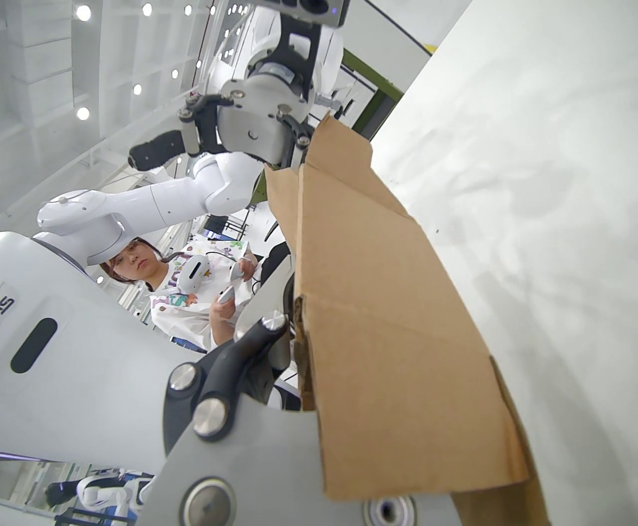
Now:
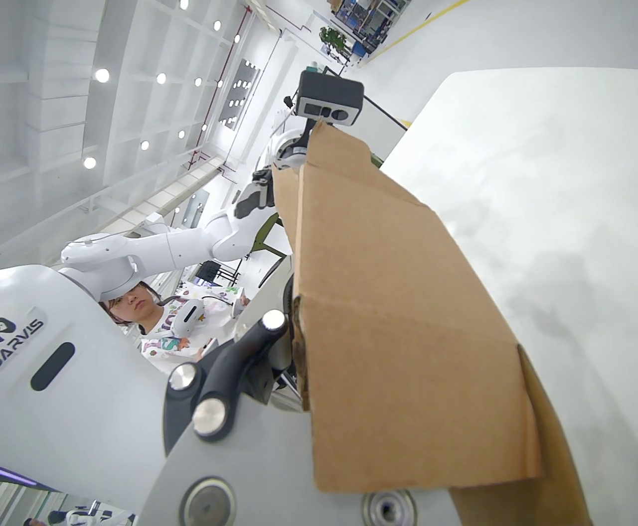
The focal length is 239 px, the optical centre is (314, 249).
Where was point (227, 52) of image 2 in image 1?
out of view
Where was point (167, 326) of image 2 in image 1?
[173, 282]
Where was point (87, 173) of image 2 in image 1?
[82, 124]
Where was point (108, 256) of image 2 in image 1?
[87, 215]
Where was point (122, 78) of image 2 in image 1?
[105, 14]
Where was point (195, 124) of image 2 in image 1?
[189, 60]
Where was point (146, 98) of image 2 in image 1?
[132, 35]
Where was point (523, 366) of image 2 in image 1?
on the gripper
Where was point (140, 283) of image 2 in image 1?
[139, 241]
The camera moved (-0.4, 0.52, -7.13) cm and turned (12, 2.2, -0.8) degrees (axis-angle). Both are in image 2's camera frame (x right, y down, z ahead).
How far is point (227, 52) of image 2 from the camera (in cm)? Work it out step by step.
In image 1: out of view, so can't triangulate
Estimated depth ≈ 545.8 cm
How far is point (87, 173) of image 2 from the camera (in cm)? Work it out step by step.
In image 1: (82, 124)
Lens distortion: too large to triangulate
Estimated depth ≈ 423.7 cm
